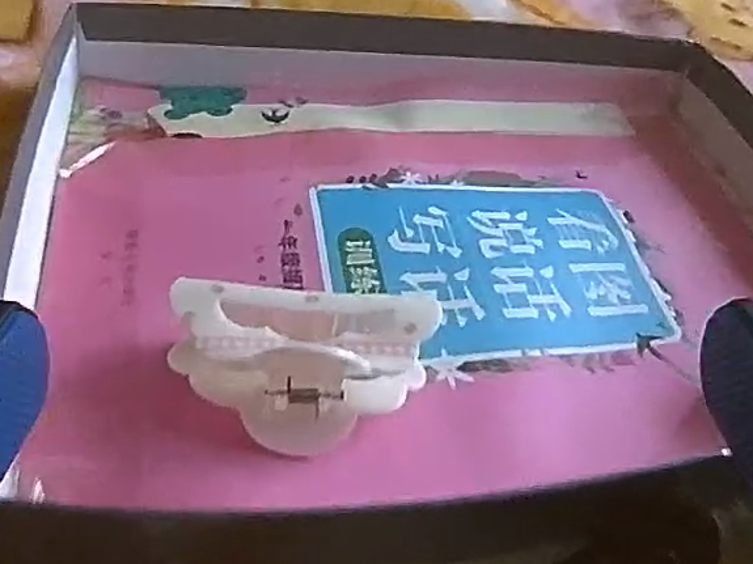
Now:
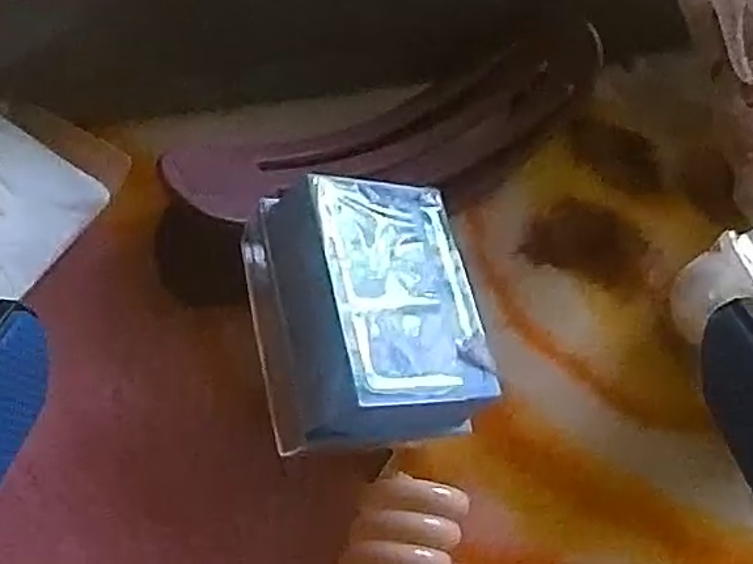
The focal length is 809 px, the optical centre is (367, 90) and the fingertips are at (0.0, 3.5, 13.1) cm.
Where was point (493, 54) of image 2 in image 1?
[622, 534]
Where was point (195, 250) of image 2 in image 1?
out of view
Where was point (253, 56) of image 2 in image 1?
[413, 548]
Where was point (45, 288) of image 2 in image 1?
out of view
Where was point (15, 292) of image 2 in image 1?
out of view
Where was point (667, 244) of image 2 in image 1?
out of view
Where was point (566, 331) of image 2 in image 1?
out of view
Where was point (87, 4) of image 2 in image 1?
[262, 518]
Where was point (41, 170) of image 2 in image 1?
out of view
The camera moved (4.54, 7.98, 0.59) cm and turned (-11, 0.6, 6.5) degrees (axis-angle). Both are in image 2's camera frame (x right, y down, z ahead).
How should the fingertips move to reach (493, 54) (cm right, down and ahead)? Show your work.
In image 1: (622, 534)
Lens distortion: too large to triangulate
Depth by eye ~ 19.3 cm
Right of the camera = (x - centre x) * depth / focal length = (493 - 367) * 19.3 / 809 = 3.0 cm
Down from the camera = (y - centre y) * depth / focal length = (54 - 90) * 19.3 / 809 = -0.9 cm
Offset = (right, down, depth) - fingertips = (3.0, -0.9, 19.3) - (0.0, 3.5, 13.1) = (3.0, -4.4, 6.2) cm
Would closing now pinch that exact spot? no
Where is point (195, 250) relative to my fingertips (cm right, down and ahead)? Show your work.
In image 1: out of view, so can't triangulate
Depth by eye ~ 15.1 cm
Right of the camera = (x - centre x) * depth / focal length = (195 - 367) * 15.1 / 809 = -3.2 cm
Down from the camera = (y - centre y) * depth / focal length = (250 - 90) * 15.1 / 809 = 3.0 cm
Offset = (right, down, depth) - fingertips = (-3.2, 3.0, 15.1) - (0.0, 3.5, 13.1) = (-3.2, -0.5, 2.0) cm
Would closing now pinch that exact spot? no
